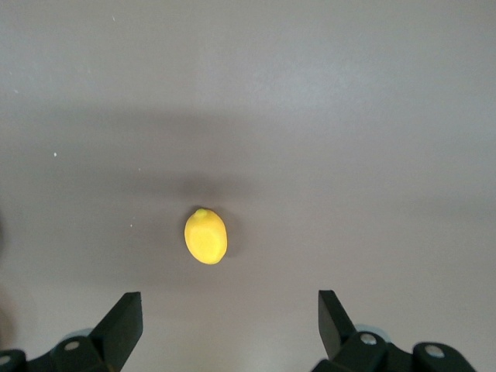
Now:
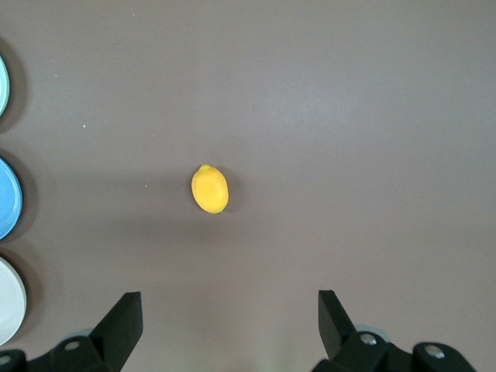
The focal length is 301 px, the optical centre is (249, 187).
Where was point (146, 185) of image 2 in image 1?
[131, 224]
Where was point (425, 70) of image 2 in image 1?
[471, 106]
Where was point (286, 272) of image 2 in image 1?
[288, 320]
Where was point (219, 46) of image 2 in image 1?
[221, 64]
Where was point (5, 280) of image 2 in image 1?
out of view
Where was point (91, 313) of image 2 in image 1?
hidden
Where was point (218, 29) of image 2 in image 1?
[221, 43]
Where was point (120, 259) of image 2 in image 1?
[103, 301]
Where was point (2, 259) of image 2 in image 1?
out of view
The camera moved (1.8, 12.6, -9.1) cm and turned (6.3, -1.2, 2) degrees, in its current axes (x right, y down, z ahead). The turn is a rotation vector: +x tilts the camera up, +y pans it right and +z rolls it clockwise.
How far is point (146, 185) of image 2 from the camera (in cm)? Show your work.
Same point in image 1: (131, 224)
Lens distortion: small
With the camera's turn undone = (131, 224) rotated by (-6.3, 1.2, -2) degrees = (138, 262)
Parallax in y = 262 - 185 = 77 px
Pixels from centre = 262 - 187 = 75 px
Depth = (focal length * move down - pixels from centre * move ahead) / parallax = (301 * 12.6 - 75 * (-9.1)) / 77 = (3792.6 - (-682.5)) / 77 = 4475.1 / 77 = 58.1 cm
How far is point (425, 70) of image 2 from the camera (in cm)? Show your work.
Same point in image 1: (471, 106)
Lens distortion: small
With the camera's turn undone = (471, 106) rotated by (-6.3, 1.2, -2) degrees = (473, 132)
Parallax in y = 132 - 70 = 62 px
Pixels from centre = 132 - 187 = -55 px
Depth = (focal length * move down - pixels from centre * move ahead) / parallax = (301 * 12.6 - (-55) * (-9.1)) / 62 = (3792.6 - 500.5) / 62 = 3292.1 / 62 = 53.1 cm
